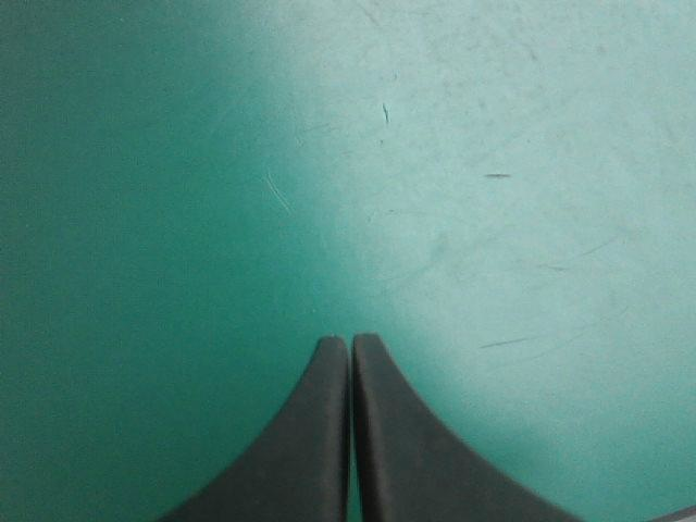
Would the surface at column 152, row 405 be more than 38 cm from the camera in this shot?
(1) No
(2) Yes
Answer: 1
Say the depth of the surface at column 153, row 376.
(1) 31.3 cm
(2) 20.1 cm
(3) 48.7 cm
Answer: 2
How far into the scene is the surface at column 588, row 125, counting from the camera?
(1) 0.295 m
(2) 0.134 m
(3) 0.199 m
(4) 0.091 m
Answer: 3
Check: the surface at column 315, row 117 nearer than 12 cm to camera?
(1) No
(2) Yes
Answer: 1
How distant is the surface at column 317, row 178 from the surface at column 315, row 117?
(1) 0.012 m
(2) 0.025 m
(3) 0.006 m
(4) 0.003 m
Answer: 2
